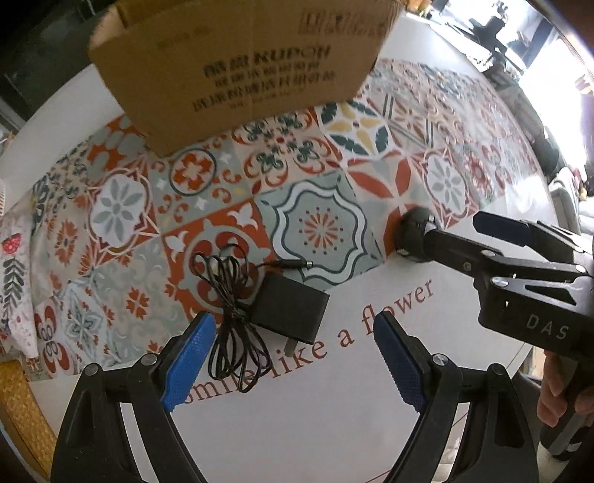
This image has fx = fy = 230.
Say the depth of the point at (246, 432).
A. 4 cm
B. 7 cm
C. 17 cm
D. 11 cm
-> C
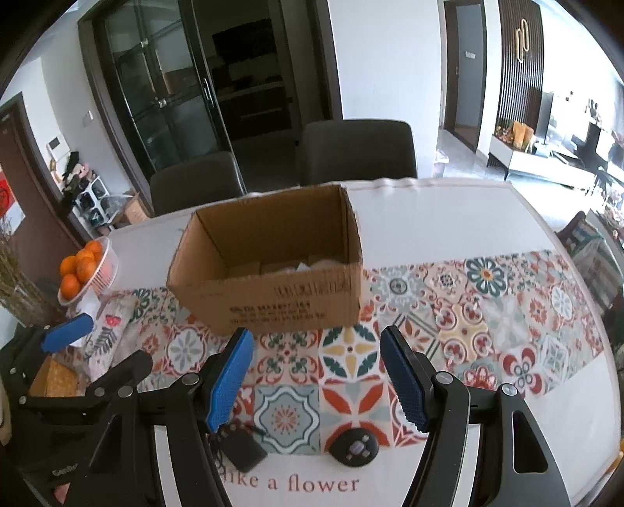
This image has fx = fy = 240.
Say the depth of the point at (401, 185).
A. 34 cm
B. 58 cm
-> B
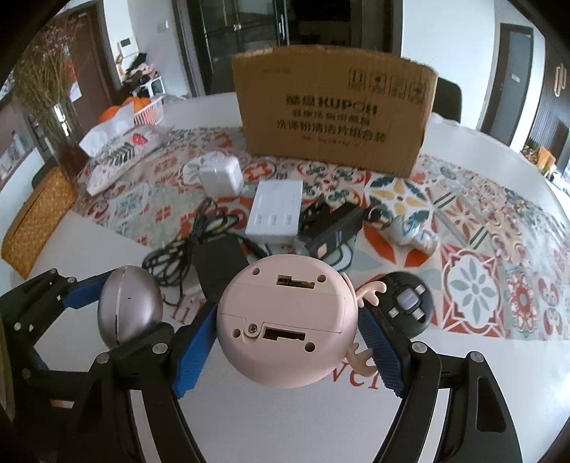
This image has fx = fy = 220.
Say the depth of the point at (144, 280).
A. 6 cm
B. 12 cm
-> B
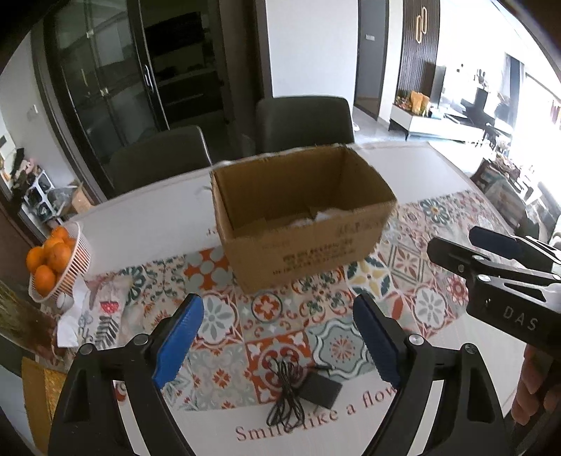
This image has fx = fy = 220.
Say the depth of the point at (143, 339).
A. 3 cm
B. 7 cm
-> B
